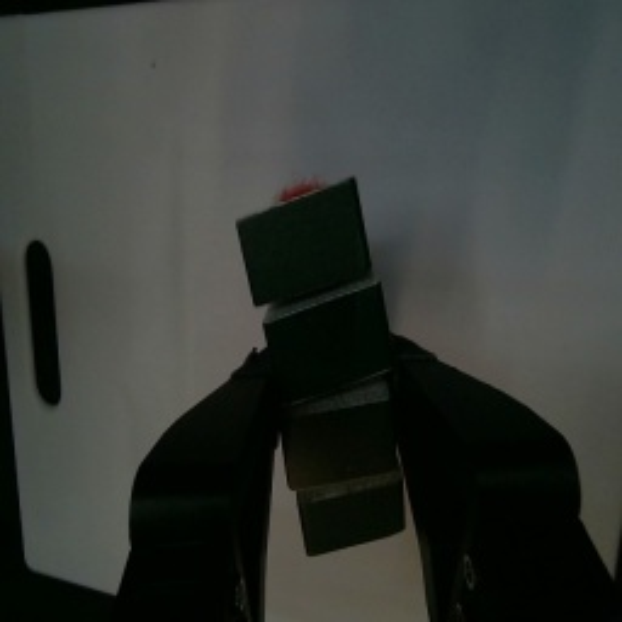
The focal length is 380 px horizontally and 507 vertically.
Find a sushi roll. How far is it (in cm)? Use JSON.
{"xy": [312, 256], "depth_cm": 9.9}
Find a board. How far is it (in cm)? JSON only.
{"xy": [144, 146], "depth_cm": 19.4}
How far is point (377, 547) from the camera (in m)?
0.19
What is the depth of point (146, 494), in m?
0.07
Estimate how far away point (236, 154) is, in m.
0.18
